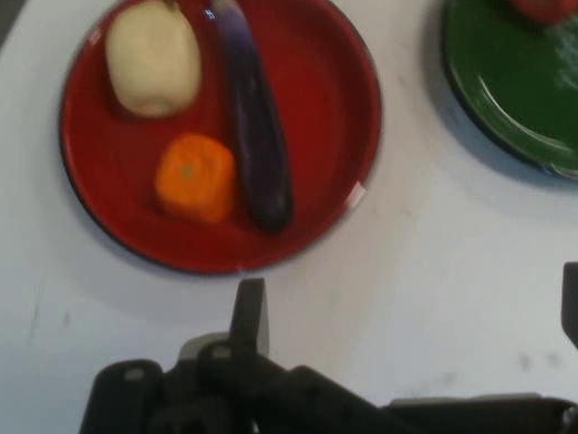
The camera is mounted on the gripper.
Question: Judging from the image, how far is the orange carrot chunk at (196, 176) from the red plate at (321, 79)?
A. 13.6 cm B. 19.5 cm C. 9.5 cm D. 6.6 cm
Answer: A. 13.6 cm

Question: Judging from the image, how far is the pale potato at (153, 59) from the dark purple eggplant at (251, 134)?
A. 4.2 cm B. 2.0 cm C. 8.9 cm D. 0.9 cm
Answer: C. 8.9 cm

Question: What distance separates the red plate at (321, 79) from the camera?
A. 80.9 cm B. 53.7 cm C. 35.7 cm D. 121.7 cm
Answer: B. 53.7 cm

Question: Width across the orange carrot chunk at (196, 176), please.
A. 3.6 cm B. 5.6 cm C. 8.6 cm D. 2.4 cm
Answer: B. 5.6 cm

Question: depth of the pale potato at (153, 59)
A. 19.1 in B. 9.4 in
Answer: A. 19.1 in

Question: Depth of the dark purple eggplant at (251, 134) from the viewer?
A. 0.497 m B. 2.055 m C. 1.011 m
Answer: A. 0.497 m

